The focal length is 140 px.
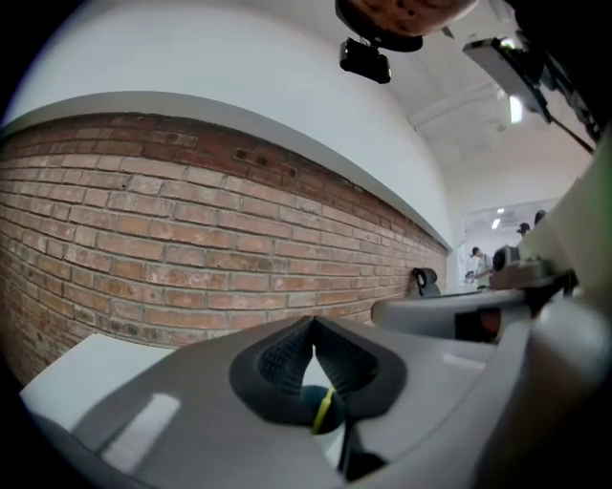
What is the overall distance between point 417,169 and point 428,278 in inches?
34.51

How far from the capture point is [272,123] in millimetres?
333

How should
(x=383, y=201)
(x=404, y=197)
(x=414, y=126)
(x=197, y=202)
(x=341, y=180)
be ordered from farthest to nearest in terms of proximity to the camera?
1. (x=414, y=126)
2. (x=383, y=201)
3. (x=404, y=197)
4. (x=341, y=180)
5. (x=197, y=202)

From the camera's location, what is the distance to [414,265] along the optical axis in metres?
1.007

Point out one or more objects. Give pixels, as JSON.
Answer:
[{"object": "cup", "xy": [313, 405]}]

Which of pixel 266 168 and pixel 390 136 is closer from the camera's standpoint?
pixel 266 168

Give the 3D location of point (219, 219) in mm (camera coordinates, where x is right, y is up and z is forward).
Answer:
(-249, 72, 362)

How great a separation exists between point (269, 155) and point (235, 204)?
0.220m

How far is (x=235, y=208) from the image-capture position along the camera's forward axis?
38.7 cm

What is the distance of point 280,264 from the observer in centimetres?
44.8

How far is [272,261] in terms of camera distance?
0.434 m

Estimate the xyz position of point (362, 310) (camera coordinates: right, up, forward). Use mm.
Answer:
(262, -321, 637)

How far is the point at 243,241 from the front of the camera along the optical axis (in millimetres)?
394

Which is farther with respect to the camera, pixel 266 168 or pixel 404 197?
pixel 404 197

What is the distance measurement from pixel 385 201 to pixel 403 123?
1.089 meters

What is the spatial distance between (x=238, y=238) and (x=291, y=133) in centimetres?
35.1

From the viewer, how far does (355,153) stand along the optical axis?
0.488 metres

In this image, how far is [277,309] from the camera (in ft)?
1.408
